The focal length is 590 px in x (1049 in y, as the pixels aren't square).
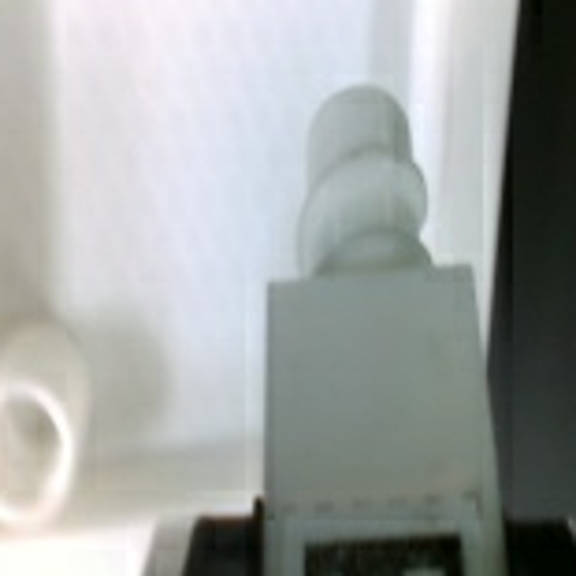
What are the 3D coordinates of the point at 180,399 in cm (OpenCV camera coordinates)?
(-4.1, 2.4, 23.1)

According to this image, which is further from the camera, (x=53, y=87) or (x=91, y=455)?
(x=91, y=455)

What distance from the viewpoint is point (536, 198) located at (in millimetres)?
228

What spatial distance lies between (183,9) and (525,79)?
0.416 feet

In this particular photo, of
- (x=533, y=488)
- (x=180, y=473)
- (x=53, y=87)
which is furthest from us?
(x=533, y=488)

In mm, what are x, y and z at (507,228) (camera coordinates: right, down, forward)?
(88, -13, 230)

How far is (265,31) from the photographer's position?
203mm

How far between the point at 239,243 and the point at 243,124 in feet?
0.08

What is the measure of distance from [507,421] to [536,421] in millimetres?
14

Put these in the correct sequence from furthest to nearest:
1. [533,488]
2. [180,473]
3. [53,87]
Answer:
[533,488]
[180,473]
[53,87]

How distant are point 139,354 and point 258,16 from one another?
83 millimetres

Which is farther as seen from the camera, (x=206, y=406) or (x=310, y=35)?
(x=206, y=406)

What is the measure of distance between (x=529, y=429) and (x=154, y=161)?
0.562ft

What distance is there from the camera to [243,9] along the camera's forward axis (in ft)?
0.66

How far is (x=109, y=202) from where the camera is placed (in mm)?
210

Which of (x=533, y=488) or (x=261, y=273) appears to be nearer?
(x=261, y=273)

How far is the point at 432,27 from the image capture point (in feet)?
0.60

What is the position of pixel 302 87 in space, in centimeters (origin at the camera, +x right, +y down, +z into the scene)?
(0.5, -4.0, 20.8)

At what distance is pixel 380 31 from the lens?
206 mm

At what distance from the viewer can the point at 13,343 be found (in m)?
0.21

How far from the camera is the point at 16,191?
206 mm

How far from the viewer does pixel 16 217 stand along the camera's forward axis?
208 millimetres

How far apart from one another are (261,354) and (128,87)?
0.242 feet
